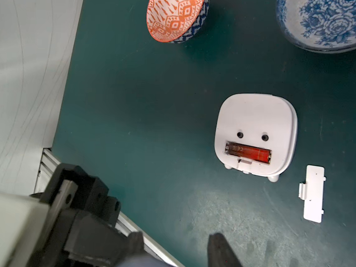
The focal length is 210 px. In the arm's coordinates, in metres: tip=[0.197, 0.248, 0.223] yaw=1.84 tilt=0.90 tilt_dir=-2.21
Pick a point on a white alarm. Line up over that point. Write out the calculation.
White alarm: pixel (254, 119)
Where the gripper would land: (274, 200)
Offset right in the image ≈ -0.008 m
Offset up in the image ≈ 0.092 m
Image right, in the arm's axes = (cos(yaw), sin(yaw)) = (cos(1.84), sin(1.84)) = (-0.266, 0.964)
Image up, in the arm's axes = (-sin(yaw), cos(yaw)) = (-0.964, -0.266)
Move = offset right * image right + offset up * image up = -0.008 * (-0.266, 0.964) + 0.092 * (-0.964, -0.266) = (-0.087, -0.032) m
Target = tip + move = (0.197, 0.248) + (-0.087, -0.032) = (0.110, 0.216) m
Length of the move = sqrt((-0.087)^2 + (-0.032)^2) = 0.093 m
Lined up already (within 0.02 m)? 0.093 >= 0.02, so no
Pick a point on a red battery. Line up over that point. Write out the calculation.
Red battery: pixel (248, 153)
Where the gripper would land: (274, 200)
Offset right in the image ≈ -0.018 m
Offset up in the image ≈ 0.055 m
Image right, in the arm's axes = (cos(yaw), sin(yaw)) = (cos(1.84), sin(1.84)) = (-0.266, 0.964)
Image up, in the arm's axes = (-sin(yaw), cos(yaw)) = (-0.964, -0.266)
Move = offset right * image right + offset up * image up = -0.018 * (-0.266, 0.964) + 0.055 * (-0.964, -0.266) = (-0.048, -0.032) m
Target = tip + move = (0.197, 0.248) + (-0.048, -0.032) = (0.149, 0.216) m
Length of the move = sqrt((-0.048)^2 + (-0.032)^2) = 0.058 m
Lined up already (within 0.02 m)? 0.058 >= 0.02, so no
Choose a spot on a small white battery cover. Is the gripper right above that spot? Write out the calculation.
Small white battery cover: pixel (313, 193)
Where the gripper would land: (274, 200)
Offset right in the image ≈ 0.041 m
Offset up in the image ≈ 0.010 m
Image right, in the arm's axes = (cos(yaw), sin(yaw)) = (cos(1.84), sin(1.84)) = (-0.266, 0.964)
Image up, in the arm's axes = (-sin(yaw), cos(yaw)) = (-0.964, -0.266)
Move = offset right * image right + offset up * image up = 0.041 * (-0.266, 0.964) + 0.010 * (-0.964, -0.266) = (-0.021, 0.037) m
Target = tip + move = (0.197, 0.248) + (-0.021, 0.037) = (0.176, 0.285) m
Length of the move = sqrt((-0.021)^2 + 0.037^2) = 0.043 m
Lined up (within 0.02 m)? 0.043 >= 0.02, so no
